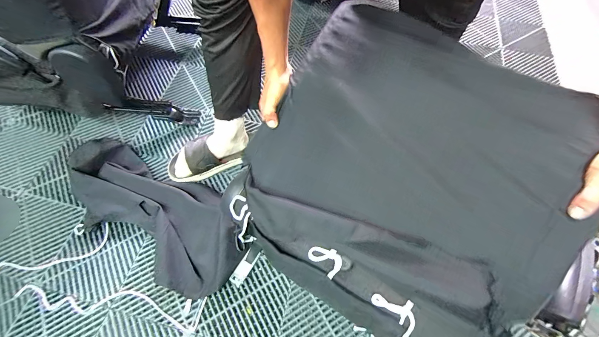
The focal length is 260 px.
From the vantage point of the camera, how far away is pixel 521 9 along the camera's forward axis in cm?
110.0

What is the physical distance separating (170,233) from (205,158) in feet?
0.689

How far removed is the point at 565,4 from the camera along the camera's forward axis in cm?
126.7

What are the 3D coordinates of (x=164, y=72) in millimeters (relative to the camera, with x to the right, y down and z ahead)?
(-483, -346, 936)

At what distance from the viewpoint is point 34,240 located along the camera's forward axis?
66.2cm

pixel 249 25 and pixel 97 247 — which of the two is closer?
pixel 249 25

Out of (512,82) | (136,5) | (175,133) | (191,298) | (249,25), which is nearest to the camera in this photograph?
(512,82)

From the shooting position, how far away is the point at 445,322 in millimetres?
387

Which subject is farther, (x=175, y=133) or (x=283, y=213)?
(x=175, y=133)

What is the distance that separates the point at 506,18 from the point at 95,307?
1.684 meters

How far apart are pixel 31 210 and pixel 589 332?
4.010 ft

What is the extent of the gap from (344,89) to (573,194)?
0.377 metres

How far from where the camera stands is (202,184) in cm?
75.1

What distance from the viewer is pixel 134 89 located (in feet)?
2.911

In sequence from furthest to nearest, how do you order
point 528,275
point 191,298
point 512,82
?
point 191,298, point 512,82, point 528,275

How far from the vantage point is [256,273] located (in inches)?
25.53

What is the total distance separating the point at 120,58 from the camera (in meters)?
0.654

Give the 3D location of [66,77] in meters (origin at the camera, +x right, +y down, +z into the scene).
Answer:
(-0.573, -0.223, 0.641)

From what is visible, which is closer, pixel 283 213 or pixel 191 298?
pixel 283 213

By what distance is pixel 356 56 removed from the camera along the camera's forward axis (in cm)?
48.0

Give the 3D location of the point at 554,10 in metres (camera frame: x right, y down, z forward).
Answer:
(1.270, -0.785, 1.298)

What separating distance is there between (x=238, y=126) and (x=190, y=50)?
1.613ft

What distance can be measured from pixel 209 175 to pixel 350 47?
509 mm
